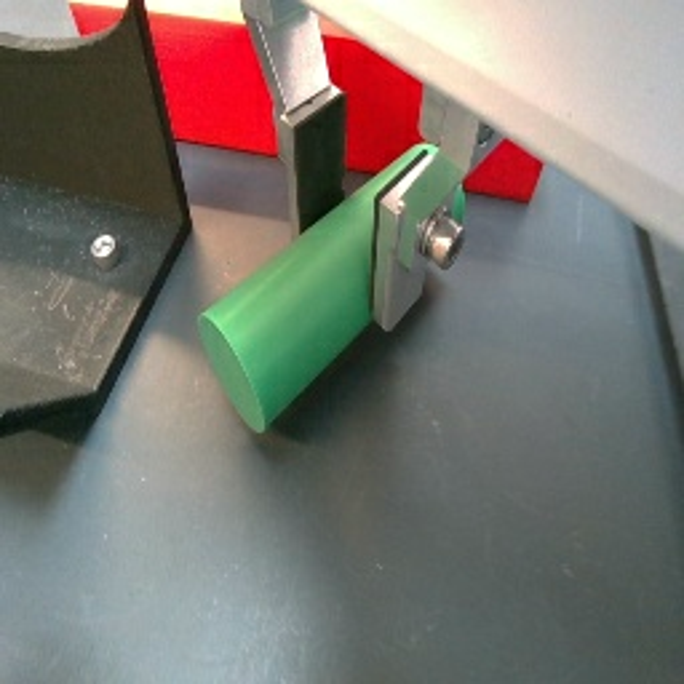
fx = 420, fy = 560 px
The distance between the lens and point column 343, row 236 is 149 millimetres.
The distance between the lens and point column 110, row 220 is 183 millimetres.
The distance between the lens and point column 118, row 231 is 180 millimetres.
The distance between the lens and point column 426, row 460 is 143 millimetres.
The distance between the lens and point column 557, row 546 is 131 millimetres.
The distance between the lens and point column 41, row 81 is 158 millimetres.
